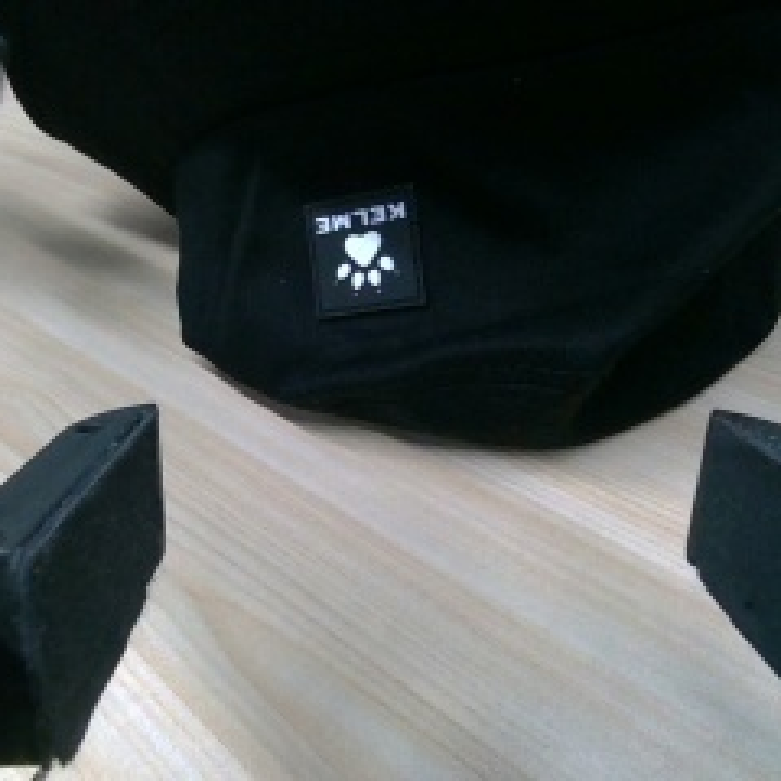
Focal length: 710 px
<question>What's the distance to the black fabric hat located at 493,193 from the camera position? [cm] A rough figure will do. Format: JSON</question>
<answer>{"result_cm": 18}</answer>
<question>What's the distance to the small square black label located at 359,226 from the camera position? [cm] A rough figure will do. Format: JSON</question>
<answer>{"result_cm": 19}</answer>
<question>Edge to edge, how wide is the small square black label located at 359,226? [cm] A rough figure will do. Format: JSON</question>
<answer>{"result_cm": 3}</answer>
